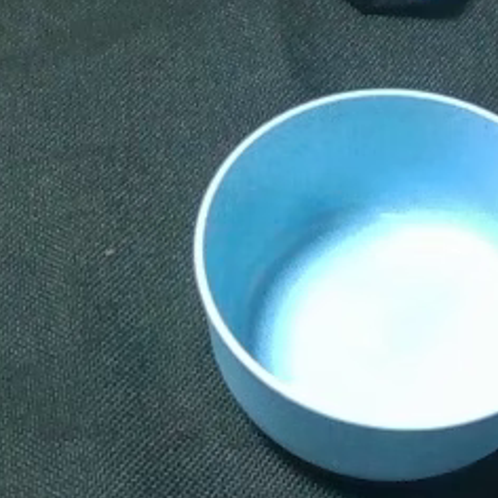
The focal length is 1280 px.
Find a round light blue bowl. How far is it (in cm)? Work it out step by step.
Position in the image: (397, 250)
Edge pixels: (276, 439), (495, 116)
Size in the image = √((495 - 276)² + (439 - 116)²) = 390 px
Actual size ≈ 11.5 cm
Distance = focal length × actual size / size in the image = 1280 × 11.5 / 390 = 37.7 cm
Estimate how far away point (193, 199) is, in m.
0.427
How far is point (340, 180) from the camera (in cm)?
40.7
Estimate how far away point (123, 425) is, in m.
0.388
